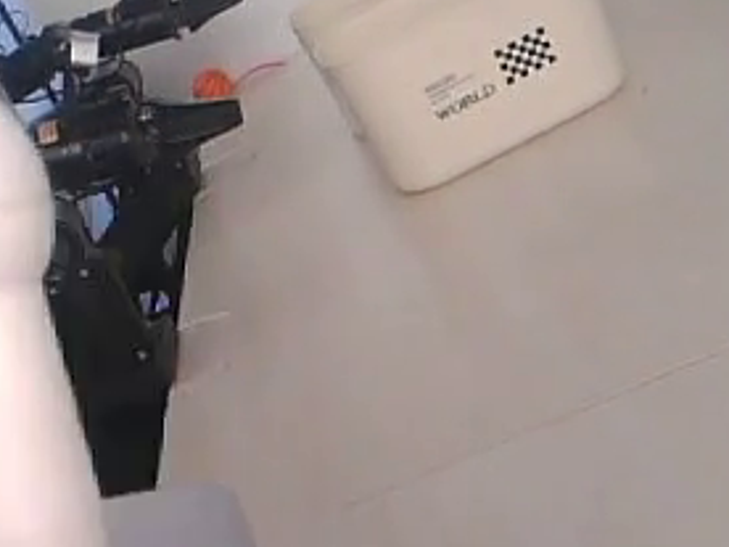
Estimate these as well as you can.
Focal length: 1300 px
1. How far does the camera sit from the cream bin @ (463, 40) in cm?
About 116.1cm from the camera.
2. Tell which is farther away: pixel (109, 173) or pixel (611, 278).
Probably pixel (109, 173).
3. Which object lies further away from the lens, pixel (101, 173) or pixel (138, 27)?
Pixel (138, 27) is the more distant one.
